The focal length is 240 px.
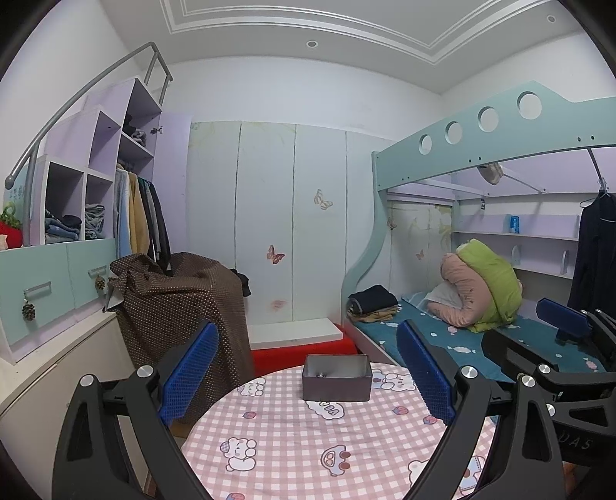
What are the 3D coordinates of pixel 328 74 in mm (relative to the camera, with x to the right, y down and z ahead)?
(166, -1579, 1611)

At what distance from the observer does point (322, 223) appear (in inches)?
67.93

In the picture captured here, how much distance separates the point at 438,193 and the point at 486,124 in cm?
120.1

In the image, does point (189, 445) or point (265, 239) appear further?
point (265, 239)

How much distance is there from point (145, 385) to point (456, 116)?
1.333 metres

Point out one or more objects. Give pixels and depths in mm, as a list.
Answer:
- box (337,379): 432 mm
- tabletop (293,435): 343 mm
- wardrobe (293,231): 1682 mm

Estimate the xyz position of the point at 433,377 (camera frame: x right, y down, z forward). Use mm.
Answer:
(49, 47, 76)

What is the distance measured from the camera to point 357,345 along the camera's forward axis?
1.556 metres

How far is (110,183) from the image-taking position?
0.808m

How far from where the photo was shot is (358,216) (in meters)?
1.783

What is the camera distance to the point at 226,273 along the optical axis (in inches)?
46.50

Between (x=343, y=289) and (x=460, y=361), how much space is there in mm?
1029

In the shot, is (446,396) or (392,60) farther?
(392,60)

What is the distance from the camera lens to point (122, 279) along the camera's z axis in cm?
77.1

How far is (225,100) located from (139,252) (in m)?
1.278

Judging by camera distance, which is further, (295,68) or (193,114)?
(295,68)

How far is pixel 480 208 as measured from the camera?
1.685 metres

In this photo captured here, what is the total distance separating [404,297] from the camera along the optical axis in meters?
1.934
